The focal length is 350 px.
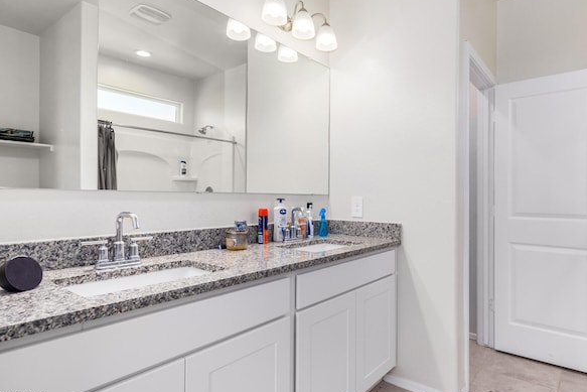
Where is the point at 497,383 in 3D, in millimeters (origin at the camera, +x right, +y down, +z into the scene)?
(1220, 1118, 2086)

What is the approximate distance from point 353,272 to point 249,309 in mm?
651

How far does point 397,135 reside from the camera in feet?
6.71

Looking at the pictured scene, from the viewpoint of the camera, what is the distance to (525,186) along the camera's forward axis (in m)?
2.45

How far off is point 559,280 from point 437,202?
3.87ft

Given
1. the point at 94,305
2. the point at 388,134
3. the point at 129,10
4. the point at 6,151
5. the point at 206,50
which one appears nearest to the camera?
the point at 94,305

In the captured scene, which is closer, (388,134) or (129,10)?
(129,10)

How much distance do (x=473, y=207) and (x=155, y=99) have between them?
2434mm

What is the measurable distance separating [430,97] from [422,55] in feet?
0.79

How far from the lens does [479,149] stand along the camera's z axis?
2683mm

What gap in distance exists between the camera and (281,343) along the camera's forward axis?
126 centimetres

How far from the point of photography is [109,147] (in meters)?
1.36

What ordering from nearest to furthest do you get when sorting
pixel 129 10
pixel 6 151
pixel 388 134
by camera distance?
pixel 6 151 < pixel 129 10 < pixel 388 134

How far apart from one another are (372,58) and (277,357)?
1761mm

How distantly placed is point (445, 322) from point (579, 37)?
2.11 meters

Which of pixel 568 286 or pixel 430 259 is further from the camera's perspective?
pixel 568 286

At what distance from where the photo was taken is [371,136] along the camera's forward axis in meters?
2.15

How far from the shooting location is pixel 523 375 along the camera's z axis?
2.18 metres

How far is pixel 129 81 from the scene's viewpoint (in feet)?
4.68

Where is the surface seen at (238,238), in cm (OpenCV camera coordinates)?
(-25, 19, 163)

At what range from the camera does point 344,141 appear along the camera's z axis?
7.48 feet

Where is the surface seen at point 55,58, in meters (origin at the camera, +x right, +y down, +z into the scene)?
(-0.80, -0.46, 1.21)
